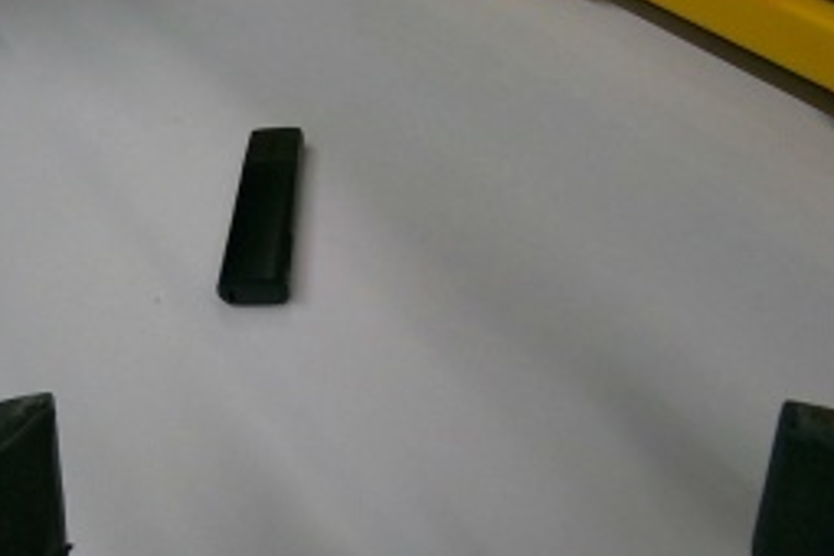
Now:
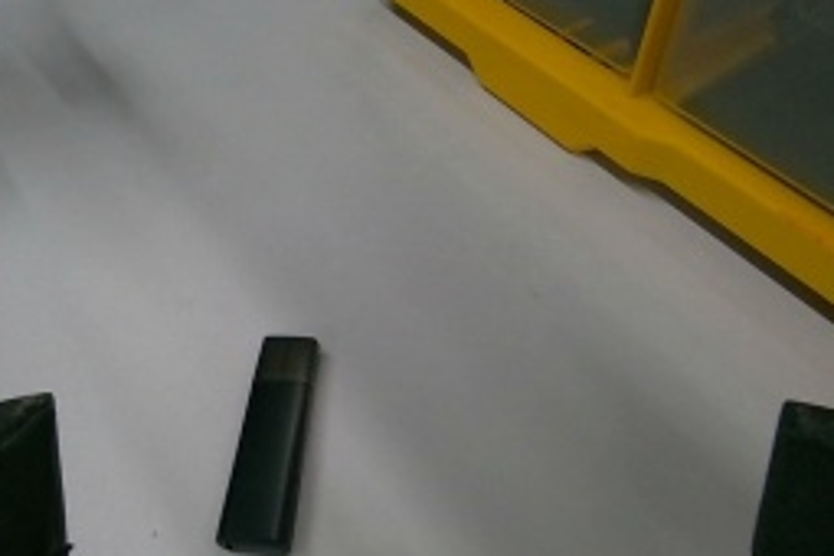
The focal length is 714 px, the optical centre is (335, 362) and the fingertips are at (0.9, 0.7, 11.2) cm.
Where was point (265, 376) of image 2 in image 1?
[255, 159]
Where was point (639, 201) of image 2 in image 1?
[597, 10]
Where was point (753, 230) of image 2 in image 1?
[703, 7]
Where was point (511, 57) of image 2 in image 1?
out of view
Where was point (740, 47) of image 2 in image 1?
out of view
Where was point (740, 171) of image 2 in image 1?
out of view
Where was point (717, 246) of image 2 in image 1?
[674, 41]
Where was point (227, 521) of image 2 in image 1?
[227, 272]
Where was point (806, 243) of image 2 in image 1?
[753, 5]
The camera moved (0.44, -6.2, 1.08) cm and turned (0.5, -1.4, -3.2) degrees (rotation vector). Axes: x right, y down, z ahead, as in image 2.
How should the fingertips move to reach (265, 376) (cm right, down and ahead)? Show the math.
In image 1: (255, 159)
Lens distortion: small
Corrected for the turn = (255, 159) rotated by (-0.5, 1.4, 3.2) degrees = (284, 163)
Shift in y = 163 - 376 = -213 px
Pixels from centre = 163 - 362 = -199 px
Depth = (focal length * move down - pixels from centre * move ahead) / shift = (714 * (-6.2) - (-199) * 1.08) / (-213) = (-4426.8 - (-214.92)) / (-213) = -4211.88 / (-213) = 19.8 cm
Right of the camera = (x - centre x) * depth / focal length = (265 - 335) * 19.8 / 714 = -1.9 cm
Down from the camera = (y - centre y) * depth / focal length = (376 - 362) * 19.8 / 714 = 0.4 cm
From the fingertips = (right, down, depth) - fingertips = (-1.9, 0.4, 19.8) - (0.9, 0.7, 11.2) = (-2.8, -0.3, 8.6) cm
If I closed now, would that point be between the fingertips? no
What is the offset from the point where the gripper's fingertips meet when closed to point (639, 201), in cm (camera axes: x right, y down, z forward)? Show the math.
In image 1: (597, 10)
Lens distortion: small
Corrected for the turn = (597, 10) rotated by (-0.5, 1.4, 3.2) degrees = (635, 30)
Shift in y = 30 - 201 = -171 px
Pixels from centre = 30 - 362 = -332 px
Depth = (focal length * move down - pixels from centre * move ahead) / shift = (714 * (-6.2) - (-332) * 1.08) / (-171) = (-4426.8 - (-358.56)) / (-171) = -4068.24 / (-171) = 23.8 cm
Right of the camera = (x - centre x) * depth / focal length = (639 - 335) * 23.8 / 714 = 10.1 cm
Down from the camera = (y - centre y) * depth / focal length = (201 - 362) * 23.8 / 714 = -5.4 cm
From the fingertips = (right, down, depth) - fingertips = (10.1, -5.4, 23.8) - (0.9, 0.7, 11.2) = (9.2, -6.1, 12.6) cm
If I closed now, would that point be between the fingertips? no
